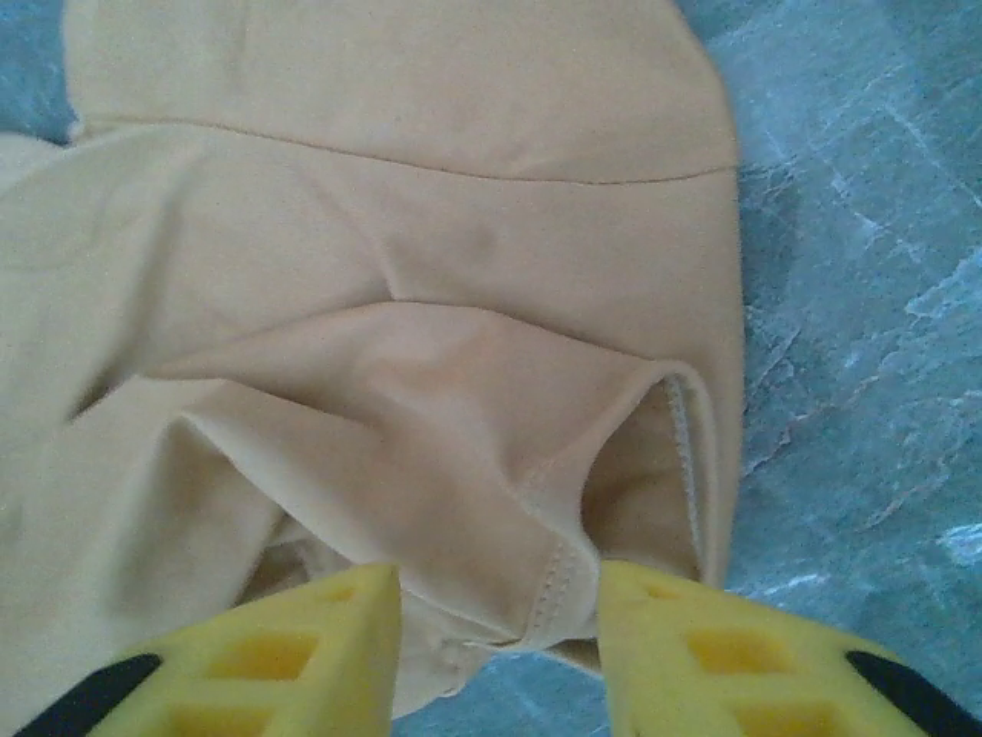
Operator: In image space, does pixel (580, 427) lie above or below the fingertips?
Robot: Above
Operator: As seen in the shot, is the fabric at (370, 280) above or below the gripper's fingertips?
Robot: Above
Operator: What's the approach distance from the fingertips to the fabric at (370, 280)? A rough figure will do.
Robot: 0.08 m
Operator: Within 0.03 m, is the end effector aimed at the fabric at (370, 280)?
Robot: No
